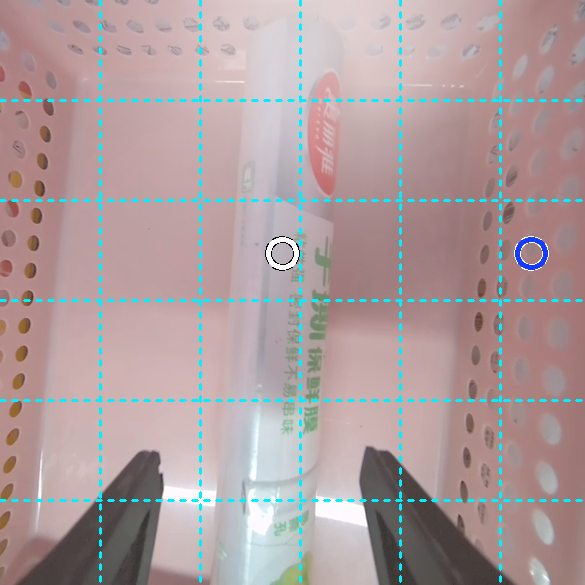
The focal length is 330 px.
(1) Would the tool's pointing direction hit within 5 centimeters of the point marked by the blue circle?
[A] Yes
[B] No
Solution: [B] No
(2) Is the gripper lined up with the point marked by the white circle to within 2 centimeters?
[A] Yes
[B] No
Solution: [B] No
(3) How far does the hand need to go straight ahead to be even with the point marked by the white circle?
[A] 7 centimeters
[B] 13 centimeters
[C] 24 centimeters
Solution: [A] 7 centimeters
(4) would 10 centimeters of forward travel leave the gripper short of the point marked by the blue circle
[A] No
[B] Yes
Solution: [A] No
